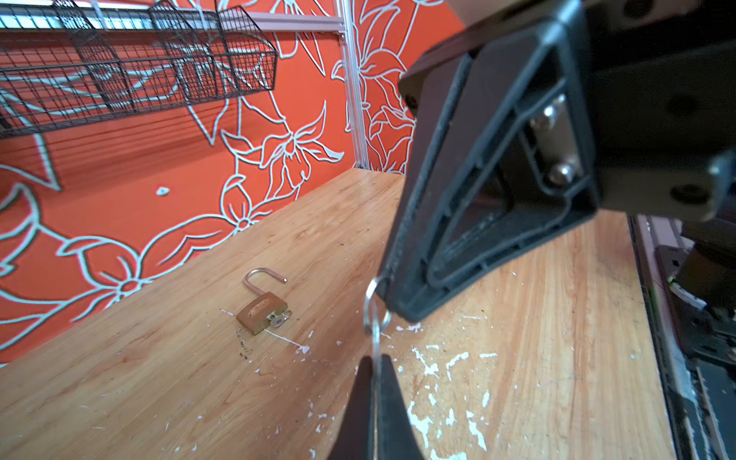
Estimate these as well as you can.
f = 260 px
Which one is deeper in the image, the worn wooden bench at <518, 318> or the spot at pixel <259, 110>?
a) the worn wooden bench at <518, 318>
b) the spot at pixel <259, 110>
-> b
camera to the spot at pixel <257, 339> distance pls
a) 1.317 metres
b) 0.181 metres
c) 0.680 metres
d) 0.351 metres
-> d
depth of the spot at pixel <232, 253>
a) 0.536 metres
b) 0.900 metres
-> a
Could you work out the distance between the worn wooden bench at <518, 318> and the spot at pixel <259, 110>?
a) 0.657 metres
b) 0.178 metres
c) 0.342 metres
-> a
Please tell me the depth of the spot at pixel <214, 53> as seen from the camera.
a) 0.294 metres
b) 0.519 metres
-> b
